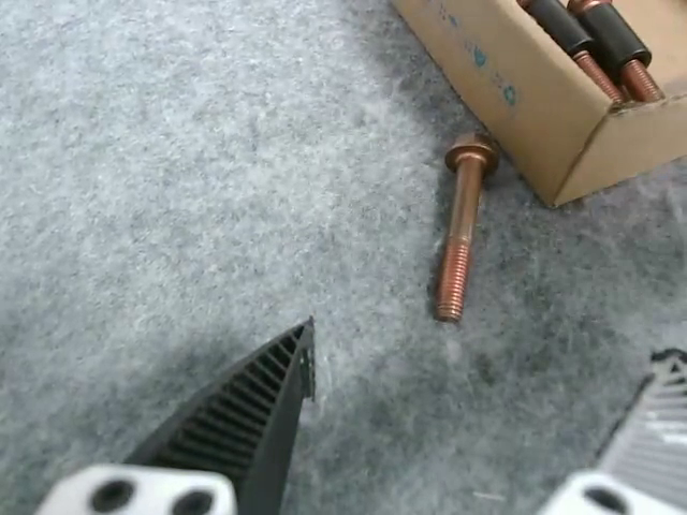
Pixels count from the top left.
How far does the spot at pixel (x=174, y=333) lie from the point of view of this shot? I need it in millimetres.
171
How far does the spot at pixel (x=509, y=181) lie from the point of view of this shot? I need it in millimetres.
196
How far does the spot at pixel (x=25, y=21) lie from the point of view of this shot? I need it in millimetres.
272
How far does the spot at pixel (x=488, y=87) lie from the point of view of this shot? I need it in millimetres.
196
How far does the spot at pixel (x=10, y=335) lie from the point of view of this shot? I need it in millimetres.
174
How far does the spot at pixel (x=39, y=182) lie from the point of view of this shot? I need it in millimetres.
210
